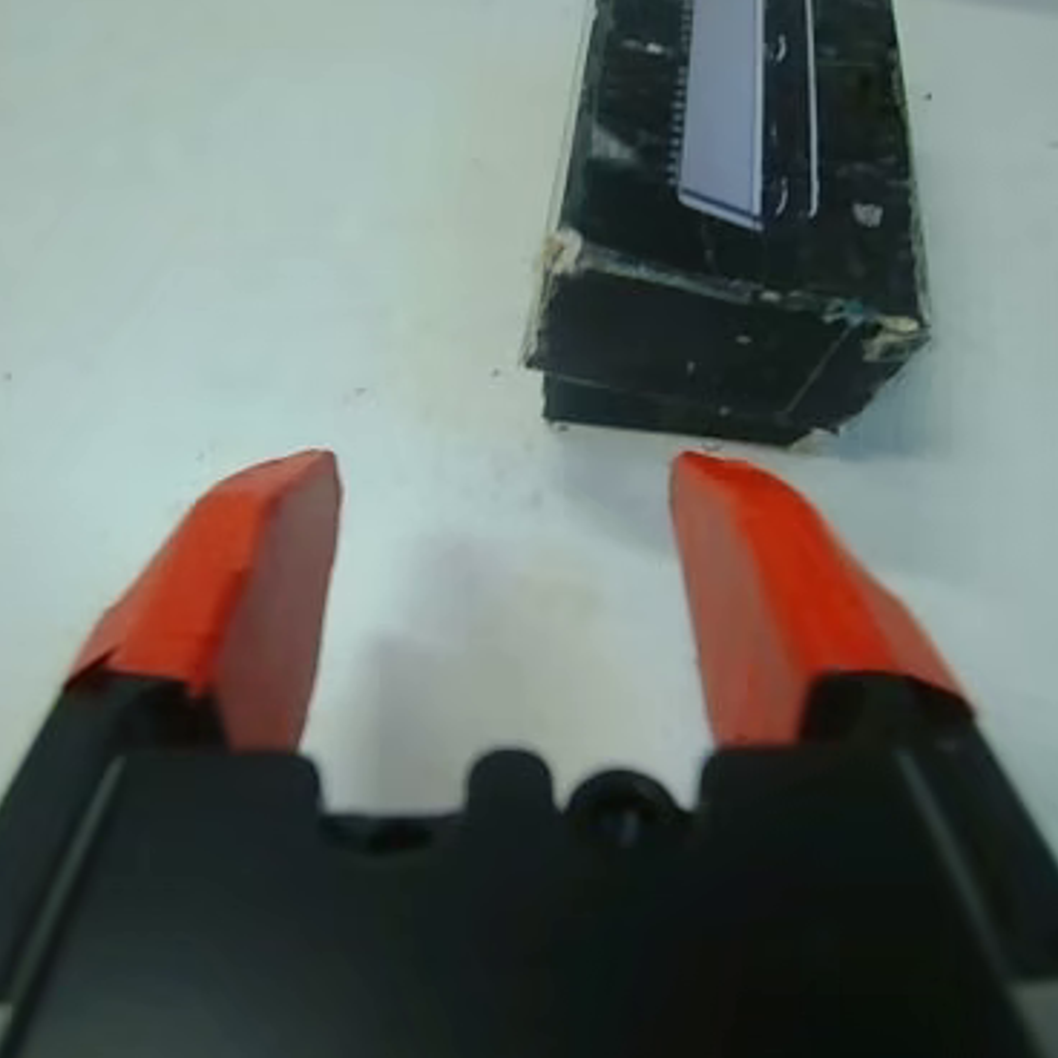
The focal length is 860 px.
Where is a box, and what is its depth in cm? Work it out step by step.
Location: (731, 251)
Edges: (572, 129), (912, 192)
Span in pixels = sqrt((912 - 572)**2 + (192 - 129)**2) = 346 px
Actual span ~ 5.1 cm
Distance = focal length * actual span / span in pixels = 860 * 5.1 / 346 = 12.7 cm
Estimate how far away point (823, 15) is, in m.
0.147
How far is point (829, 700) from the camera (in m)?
0.079
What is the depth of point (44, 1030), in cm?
4.5
